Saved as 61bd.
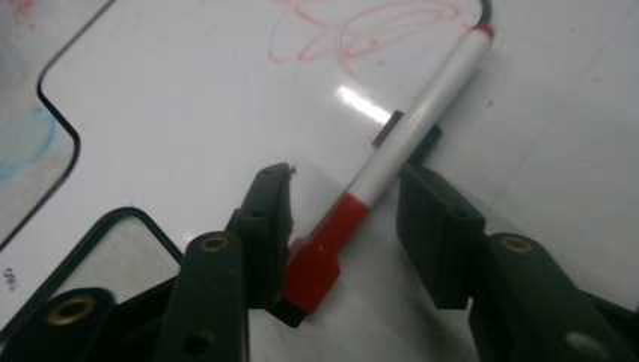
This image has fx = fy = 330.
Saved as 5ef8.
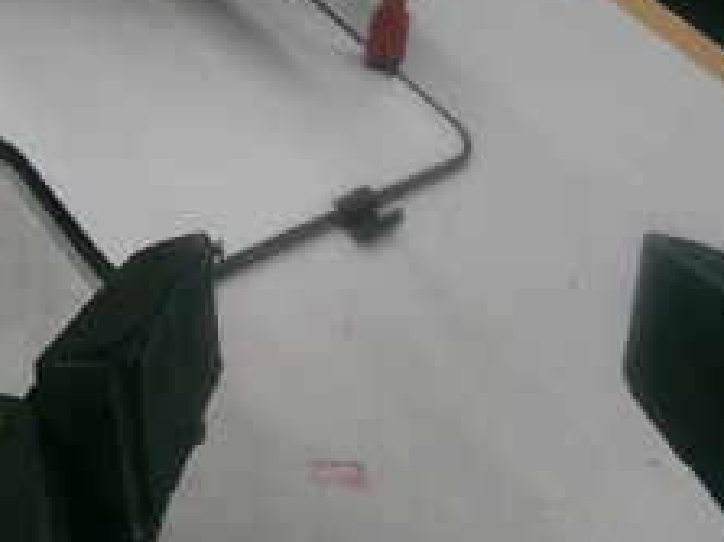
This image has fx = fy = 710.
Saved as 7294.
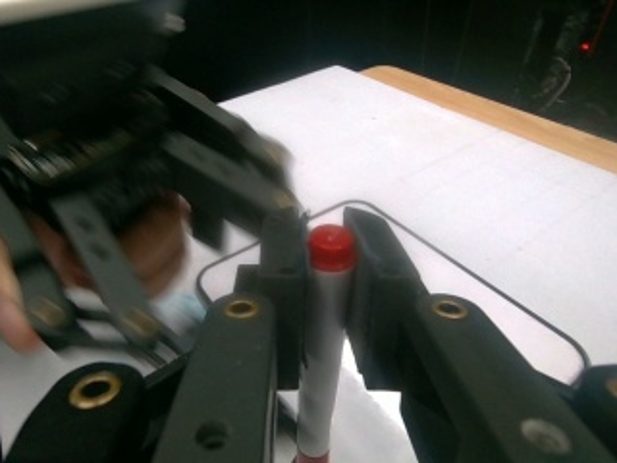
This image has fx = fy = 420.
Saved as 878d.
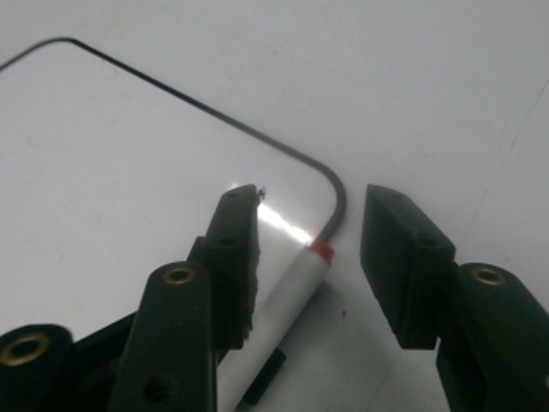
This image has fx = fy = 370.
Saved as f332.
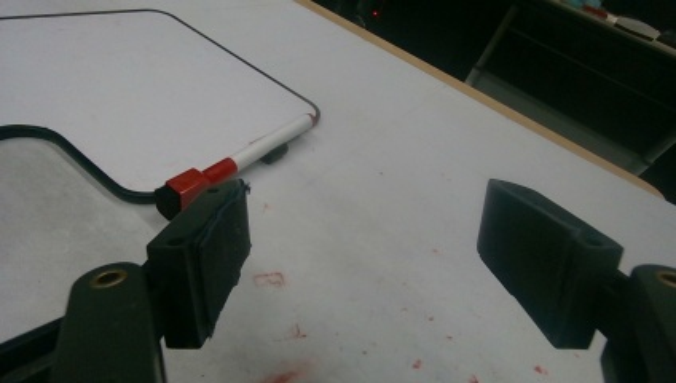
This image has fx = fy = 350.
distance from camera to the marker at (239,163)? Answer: 7.7 inches.
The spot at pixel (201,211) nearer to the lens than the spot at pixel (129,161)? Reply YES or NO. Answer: YES.
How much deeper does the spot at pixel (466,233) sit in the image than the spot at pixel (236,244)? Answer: 5.3 inches.
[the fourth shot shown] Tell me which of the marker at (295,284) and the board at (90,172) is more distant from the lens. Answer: The board.
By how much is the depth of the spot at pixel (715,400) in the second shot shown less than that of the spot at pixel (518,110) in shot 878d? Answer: 2.8 inches.
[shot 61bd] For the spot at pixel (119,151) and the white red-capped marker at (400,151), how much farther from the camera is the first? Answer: 1.7 inches.
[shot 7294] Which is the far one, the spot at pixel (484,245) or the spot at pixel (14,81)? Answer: The spot at pixel (484,245).
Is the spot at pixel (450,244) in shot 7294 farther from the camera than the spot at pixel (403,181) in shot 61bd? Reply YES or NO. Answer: YES.
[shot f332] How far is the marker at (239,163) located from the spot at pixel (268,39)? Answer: 8.5 inches.
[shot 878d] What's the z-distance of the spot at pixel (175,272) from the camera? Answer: 2.8 inches.
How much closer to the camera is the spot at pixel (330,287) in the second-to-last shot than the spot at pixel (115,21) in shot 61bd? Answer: 2.8 inches.
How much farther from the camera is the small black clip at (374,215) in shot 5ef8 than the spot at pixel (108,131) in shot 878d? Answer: 2.8 inches.
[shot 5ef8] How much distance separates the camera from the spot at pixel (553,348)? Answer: 9.1 inches.
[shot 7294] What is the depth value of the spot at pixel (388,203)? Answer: 14.3 inches.
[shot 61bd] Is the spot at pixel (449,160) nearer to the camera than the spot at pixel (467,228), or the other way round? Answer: The spot at pixel (467,228).
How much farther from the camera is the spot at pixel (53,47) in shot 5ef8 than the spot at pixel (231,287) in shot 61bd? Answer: 7.6 inches.
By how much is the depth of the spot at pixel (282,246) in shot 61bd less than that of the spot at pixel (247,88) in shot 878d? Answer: 3.7 inches.
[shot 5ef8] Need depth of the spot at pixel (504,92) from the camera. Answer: 12.8 inches.
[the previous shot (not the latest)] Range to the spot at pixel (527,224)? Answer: 5.0 inches.
